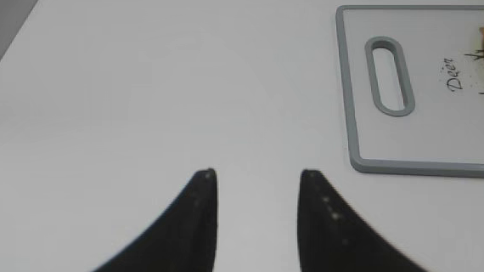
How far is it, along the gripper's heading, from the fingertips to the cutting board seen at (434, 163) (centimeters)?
21.9
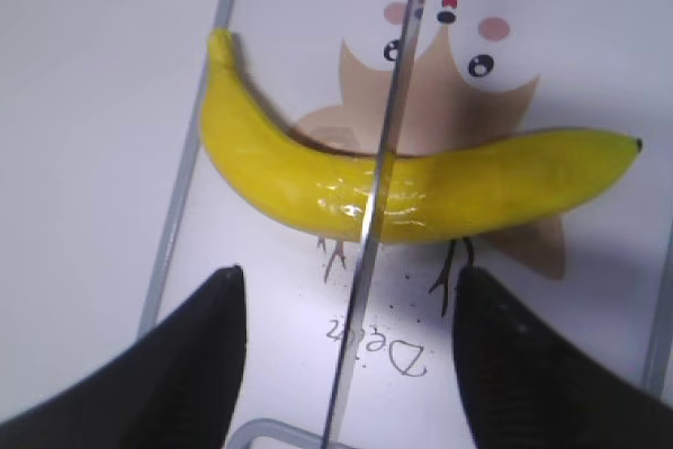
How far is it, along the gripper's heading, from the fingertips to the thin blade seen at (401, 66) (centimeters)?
16.5
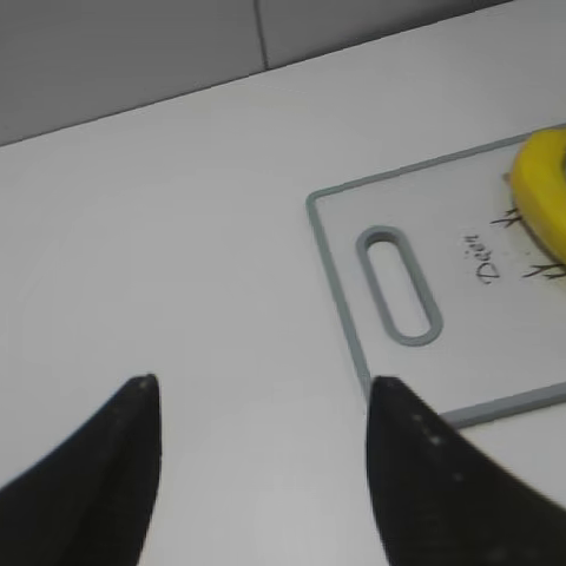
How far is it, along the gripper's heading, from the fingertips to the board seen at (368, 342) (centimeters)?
26.2
